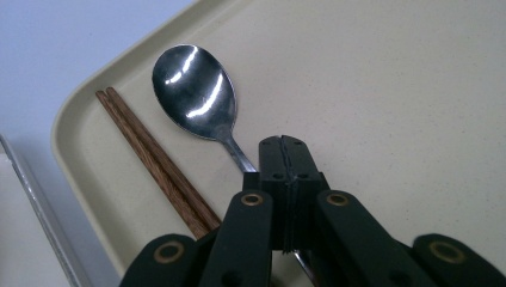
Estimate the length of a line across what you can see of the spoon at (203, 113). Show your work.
Physical size ≈ 3.1 cm
Edge pixels: (179, 126), (236, 98)
Size in pixels = √((236 - 179)² + (126 - 98)²) = 64 px
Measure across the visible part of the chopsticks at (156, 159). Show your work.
Physical size ≈ 1.1 cm
Edge pixels: (146, 167), (165, 152)
Size in pixels = √((165 - 146)² + (167 - 152)²) = 24 px
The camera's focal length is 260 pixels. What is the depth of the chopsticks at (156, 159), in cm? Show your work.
Depth = focal length × physical size / size in pixels = 260 × 1.1 / 24 = 11.9 cm
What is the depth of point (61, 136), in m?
0.132
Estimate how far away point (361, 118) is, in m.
0.120
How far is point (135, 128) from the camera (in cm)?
13.2
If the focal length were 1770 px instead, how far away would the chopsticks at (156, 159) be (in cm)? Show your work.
Depth = focal length × physical size / size in pixels = 1770 × 1.1 / 24 = 81.1 cm
